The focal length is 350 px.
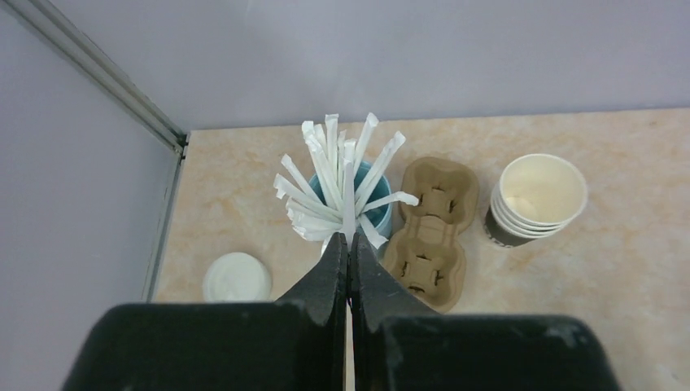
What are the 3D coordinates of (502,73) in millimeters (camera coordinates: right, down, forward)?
(229, -184, 527)

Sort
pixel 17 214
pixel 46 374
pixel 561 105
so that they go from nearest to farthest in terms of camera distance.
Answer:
pixel 17 214, pixel 46 374, pixel 561 105

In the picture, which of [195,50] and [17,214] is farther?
[195,50]

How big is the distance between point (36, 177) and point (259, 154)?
1.012 feet

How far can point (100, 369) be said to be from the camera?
0.099ft

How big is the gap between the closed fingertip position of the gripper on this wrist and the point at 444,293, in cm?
34.7

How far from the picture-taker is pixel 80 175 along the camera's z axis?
0.493 metres

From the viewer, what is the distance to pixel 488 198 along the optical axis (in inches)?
21.82

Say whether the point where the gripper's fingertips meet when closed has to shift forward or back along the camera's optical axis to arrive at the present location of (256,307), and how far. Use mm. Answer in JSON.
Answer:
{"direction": "back", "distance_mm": 115}

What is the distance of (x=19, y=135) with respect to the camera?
41.3 cm

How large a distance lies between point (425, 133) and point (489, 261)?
0.238 metres

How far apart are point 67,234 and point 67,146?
119mm

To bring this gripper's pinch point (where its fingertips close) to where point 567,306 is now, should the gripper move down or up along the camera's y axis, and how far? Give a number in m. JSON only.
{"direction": "down", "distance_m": 0.135}

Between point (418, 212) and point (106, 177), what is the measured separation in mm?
479

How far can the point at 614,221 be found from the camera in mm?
519

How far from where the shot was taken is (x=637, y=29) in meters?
0.446

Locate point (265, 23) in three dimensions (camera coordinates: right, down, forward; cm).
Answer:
(-11.0, -22.4, 45.4)

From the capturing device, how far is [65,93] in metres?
0.471

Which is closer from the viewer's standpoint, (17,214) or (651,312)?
(17,214)

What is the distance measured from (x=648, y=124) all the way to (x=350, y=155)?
524 mm

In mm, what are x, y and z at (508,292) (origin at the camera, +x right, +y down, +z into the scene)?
(225, 138, 499)

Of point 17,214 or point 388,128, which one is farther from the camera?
point 388,128

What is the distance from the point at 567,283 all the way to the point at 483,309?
22.05 inches

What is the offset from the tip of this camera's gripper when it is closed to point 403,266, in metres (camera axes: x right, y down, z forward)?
(0.074, 0.081, 0.348)

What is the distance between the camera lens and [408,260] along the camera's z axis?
19.80 inches

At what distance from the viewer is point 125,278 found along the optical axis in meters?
0.570

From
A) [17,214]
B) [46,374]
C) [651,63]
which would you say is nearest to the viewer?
[17,214]
